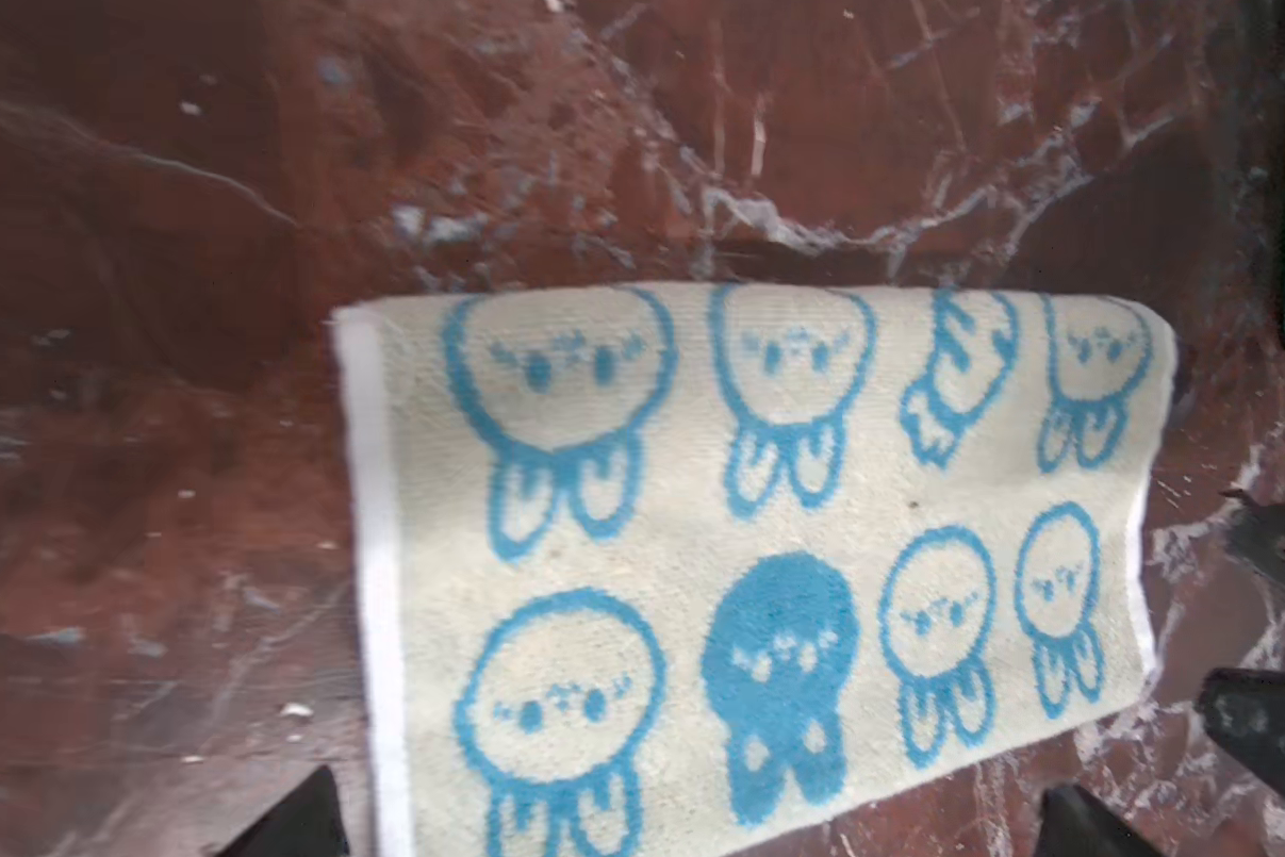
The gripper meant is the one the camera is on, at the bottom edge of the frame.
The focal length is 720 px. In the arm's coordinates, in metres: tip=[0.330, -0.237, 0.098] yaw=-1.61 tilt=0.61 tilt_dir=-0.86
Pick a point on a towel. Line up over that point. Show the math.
Towel: at (748, 556)
Spot straight below the gripper: (520, 637)
Gap right in the picture ≈ 0.060 m
Gap up in the picture ≈ 0.011 m
Picture right, in the arm's axes = (cos(yaw), sin(yaw)) = (cos(-1.61), sin(-1.61)) = (-0.039, -0.999)
Picture up, in the arm's axes = (-sin(yaw), cos(yaw)) = (0.999, -0.039)
Move = gap right * picture right + gap up * picture up = 0.060 * (-0.039, -0.999) + 0.011 * (0.999, -0.039) = (0.009, -0.060) m
Goal = tip + move = (0.330, -0.237) + (0.009, -0.060) = (0.339, -0.297) m
Length of the move = sqrt(0.009^2 + (-0.060)^2) = 0.061 m
Lined up already (within 0.02 m)? 0.061 >= 0.02, so no
